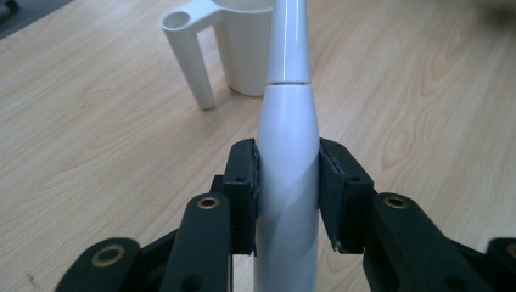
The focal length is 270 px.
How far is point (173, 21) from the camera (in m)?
0.190
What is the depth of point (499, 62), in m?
0.282
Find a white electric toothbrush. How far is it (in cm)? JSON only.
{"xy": [285, 262], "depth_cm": 9.4}
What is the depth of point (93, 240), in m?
0.206
